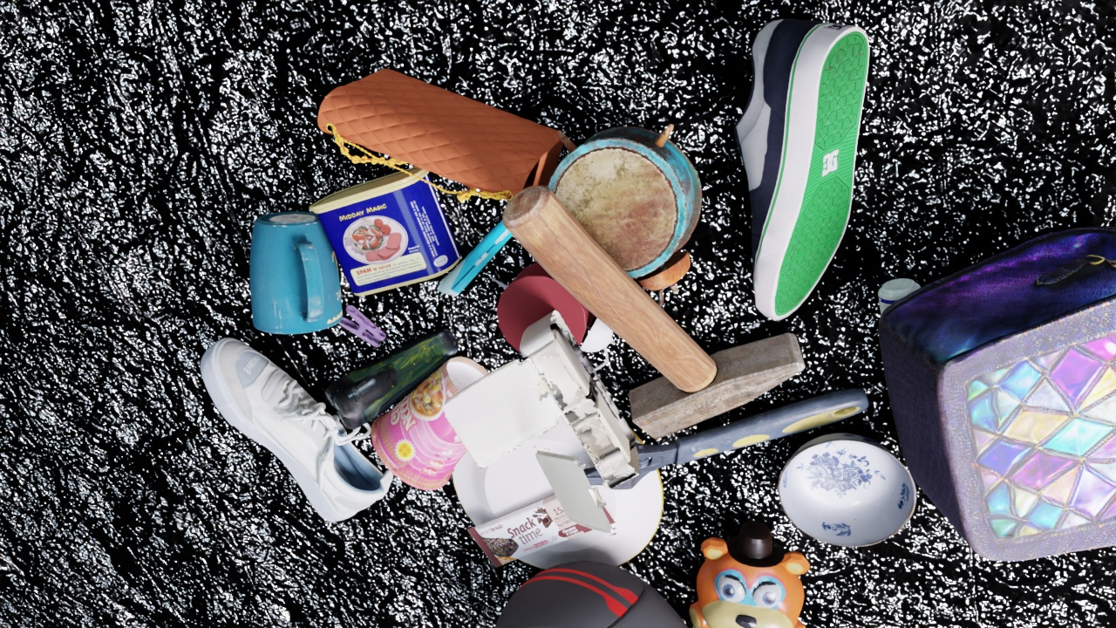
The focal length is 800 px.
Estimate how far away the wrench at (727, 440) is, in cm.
73.4
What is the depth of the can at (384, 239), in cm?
73.8
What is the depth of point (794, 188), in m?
0.58
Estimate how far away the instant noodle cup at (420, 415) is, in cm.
79.2
